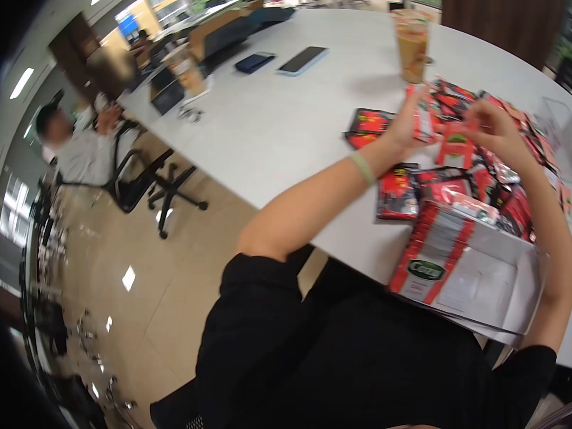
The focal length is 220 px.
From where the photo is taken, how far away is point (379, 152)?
0.265 meters

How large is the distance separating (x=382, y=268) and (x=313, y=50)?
0.582 m

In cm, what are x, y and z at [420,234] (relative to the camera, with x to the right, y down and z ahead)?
(14.2, 2.4, 20.4)

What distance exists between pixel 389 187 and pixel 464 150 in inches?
5.15

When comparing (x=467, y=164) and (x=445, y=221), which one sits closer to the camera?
(x=445, y=221)

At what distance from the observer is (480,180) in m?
0.239

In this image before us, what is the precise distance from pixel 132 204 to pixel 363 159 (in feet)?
3.856

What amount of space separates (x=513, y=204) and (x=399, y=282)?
225 millimetres

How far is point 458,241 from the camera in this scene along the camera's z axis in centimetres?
18.0

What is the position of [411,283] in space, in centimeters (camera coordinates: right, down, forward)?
(14.5, 8.4, 22.0)

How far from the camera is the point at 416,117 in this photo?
9.80 inches

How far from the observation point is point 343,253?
283 mm

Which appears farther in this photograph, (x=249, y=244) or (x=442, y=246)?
(x=249, y=244)

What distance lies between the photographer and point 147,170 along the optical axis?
0.947m

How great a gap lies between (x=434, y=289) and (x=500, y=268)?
0.419 ft

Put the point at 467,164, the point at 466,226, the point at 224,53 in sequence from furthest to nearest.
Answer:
the point at 224,53
the point at 467,164
the point at 466,226

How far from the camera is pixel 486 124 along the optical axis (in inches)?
7.49

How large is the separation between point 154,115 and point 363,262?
2.451 feet

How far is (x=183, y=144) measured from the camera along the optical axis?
19.55 inches

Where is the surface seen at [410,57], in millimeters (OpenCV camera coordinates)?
(235, -310, 299)

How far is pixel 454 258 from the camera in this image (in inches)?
7.31

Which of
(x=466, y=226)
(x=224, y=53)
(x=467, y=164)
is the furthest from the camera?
(x=224, y=53)

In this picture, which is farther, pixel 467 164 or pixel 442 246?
pixel 467 164
